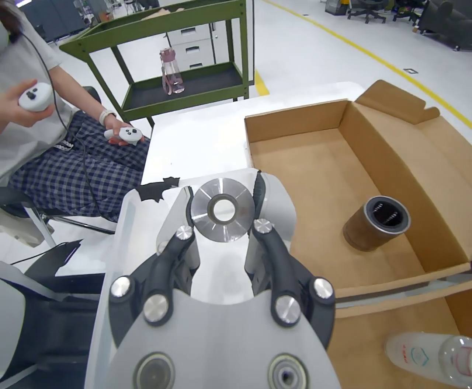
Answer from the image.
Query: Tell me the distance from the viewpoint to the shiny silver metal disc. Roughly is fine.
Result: 10 cm
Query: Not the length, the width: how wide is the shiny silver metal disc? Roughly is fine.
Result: 4 cm
